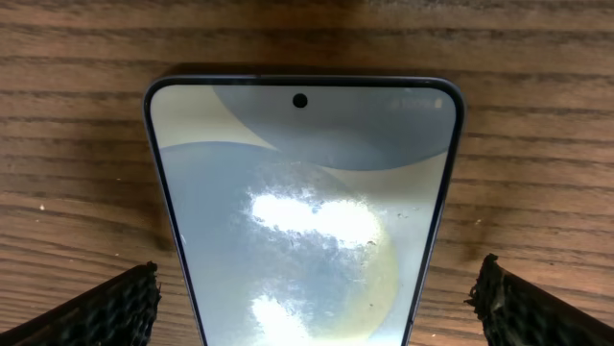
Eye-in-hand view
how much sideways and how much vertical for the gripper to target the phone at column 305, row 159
To aim the arm at the phone, jog it 0.000 meters to the right and 0.040 meters up.

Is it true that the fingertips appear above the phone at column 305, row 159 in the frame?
No.

